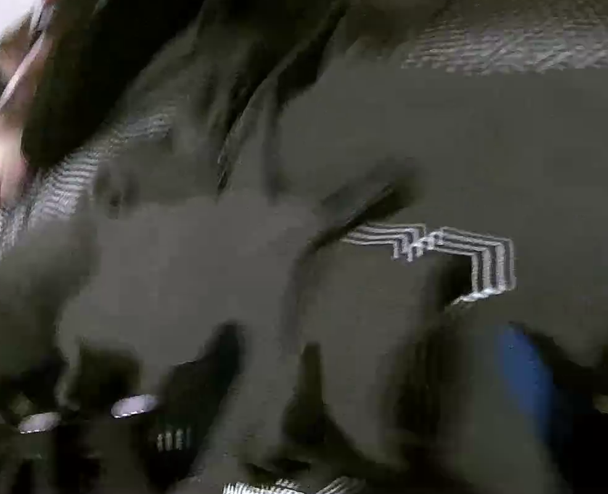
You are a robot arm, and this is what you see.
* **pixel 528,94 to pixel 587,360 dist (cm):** 13.8
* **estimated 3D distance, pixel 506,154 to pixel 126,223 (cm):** 29.2
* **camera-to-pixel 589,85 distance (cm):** 14.2
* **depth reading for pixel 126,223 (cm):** 30.6
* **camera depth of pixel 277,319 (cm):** 18.3
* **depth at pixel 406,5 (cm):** 35.5
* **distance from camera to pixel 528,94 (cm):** 16.1
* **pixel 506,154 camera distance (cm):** 15.6
